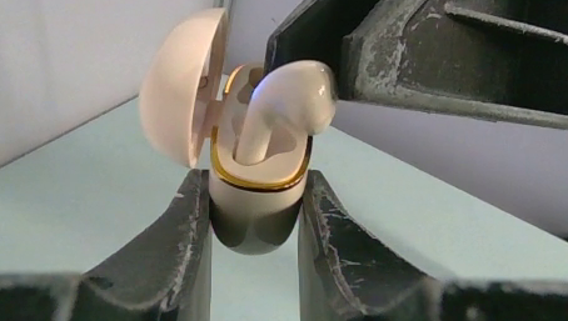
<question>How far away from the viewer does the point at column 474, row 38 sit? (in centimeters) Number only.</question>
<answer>13.6</answer>
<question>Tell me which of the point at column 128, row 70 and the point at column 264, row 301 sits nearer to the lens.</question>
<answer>point at column 264, row 301</answer>
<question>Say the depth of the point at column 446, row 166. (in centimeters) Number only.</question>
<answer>94.2</answer>
